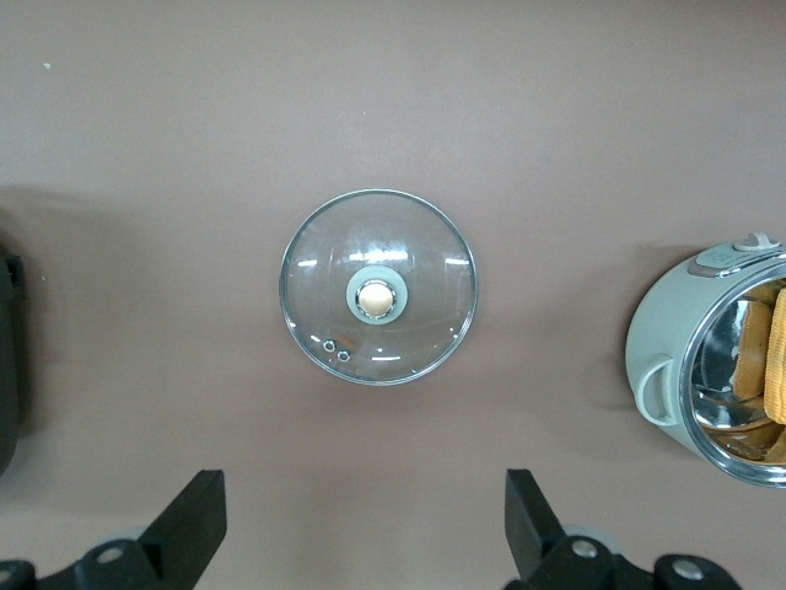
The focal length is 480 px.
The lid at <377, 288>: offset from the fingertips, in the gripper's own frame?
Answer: left 11 millimetres, up 44 millimetres and forward 366 millimetres
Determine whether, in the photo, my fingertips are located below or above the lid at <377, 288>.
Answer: below
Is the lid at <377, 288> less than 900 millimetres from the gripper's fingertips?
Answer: yes
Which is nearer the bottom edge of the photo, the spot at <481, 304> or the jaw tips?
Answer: the jaw tips
